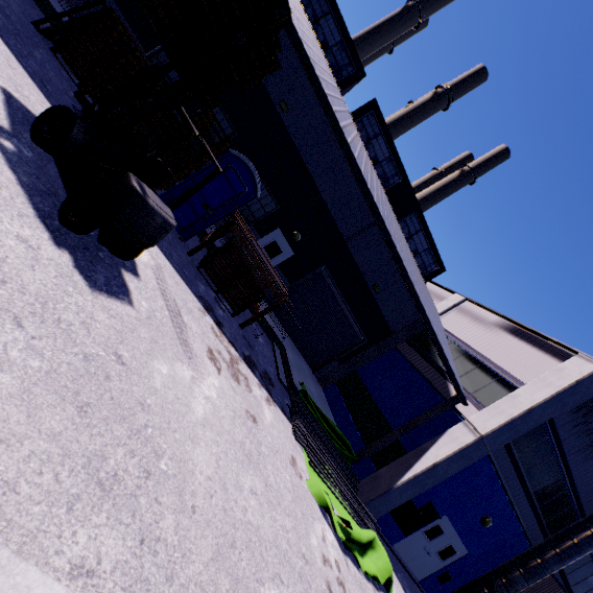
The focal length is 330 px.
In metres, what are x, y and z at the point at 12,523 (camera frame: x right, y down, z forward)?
(-1.84, 1.47, 2.16)

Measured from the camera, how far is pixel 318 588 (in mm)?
5526

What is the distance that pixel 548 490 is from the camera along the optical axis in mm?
13614

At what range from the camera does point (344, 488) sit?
34.2ft

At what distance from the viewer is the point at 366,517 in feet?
36.2

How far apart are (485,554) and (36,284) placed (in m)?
19.0

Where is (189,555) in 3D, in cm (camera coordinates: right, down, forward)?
(-109, 264, 336)

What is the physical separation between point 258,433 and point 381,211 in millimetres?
7778

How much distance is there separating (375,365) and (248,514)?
14.6m

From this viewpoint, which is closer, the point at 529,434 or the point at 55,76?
the point at 55,76

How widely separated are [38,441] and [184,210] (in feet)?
27.1

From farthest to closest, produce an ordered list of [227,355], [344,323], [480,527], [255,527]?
[344,323] → [480,527] → [227,355] → [255,527]

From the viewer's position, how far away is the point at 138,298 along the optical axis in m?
5.53

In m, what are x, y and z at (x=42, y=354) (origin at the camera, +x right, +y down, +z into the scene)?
(-2.37, 0.54, 3.15)

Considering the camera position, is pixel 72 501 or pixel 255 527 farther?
pixel 255 527

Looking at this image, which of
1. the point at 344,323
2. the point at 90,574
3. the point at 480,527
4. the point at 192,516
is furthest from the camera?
the point at 344,323

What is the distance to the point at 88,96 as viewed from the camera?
9.68 m

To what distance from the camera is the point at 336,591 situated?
6101 mm

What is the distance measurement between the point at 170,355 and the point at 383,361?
14982mm

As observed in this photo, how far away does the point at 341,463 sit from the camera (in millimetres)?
12352

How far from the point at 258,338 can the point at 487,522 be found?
11.9m

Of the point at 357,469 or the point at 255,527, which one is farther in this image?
the point at 357,469

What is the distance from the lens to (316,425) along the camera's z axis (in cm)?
1182
